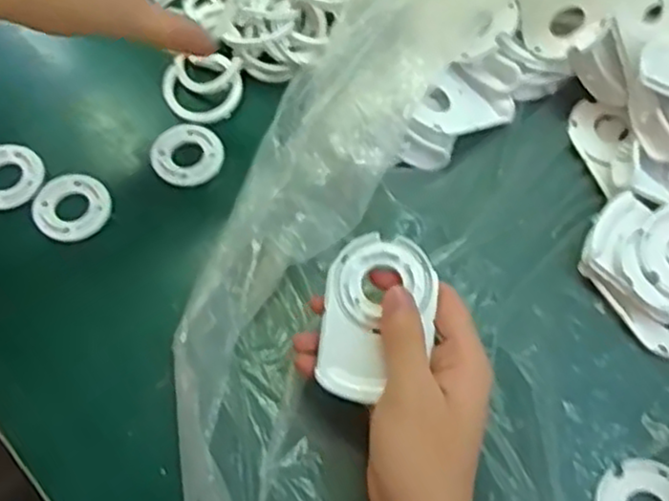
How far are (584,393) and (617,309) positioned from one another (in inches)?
2.20

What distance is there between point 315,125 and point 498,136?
0.127 meters

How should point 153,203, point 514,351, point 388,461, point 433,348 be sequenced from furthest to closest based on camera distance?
point 153,203
point 514,351
point 433,348
point 388,461

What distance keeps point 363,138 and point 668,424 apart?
23.9 cm

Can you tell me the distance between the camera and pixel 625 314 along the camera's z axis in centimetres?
41.9

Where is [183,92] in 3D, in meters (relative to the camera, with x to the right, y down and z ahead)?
(-0.101, -0.106, 0.473)

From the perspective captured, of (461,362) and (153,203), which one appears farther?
(153,203)

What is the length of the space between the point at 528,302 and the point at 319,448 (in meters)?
0.151

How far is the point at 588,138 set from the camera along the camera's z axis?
468mm

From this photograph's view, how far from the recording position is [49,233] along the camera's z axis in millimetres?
422

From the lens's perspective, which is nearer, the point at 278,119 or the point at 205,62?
the point at 278,119

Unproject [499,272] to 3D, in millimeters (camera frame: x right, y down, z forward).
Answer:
(101, 13, 430)

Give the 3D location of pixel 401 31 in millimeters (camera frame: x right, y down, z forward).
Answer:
(42, -138, 444)

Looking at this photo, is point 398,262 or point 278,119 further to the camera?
point 278,119

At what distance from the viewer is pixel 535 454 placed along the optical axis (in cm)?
37.1

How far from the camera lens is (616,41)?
1.492 feet

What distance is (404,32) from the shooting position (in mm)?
445

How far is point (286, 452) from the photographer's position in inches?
14.42

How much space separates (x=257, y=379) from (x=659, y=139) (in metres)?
0.280

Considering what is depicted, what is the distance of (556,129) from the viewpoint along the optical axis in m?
0.477

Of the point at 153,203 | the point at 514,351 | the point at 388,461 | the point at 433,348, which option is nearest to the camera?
the point at 388,461

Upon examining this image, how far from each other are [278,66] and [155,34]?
139 mm

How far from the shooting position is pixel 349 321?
363 millimetres
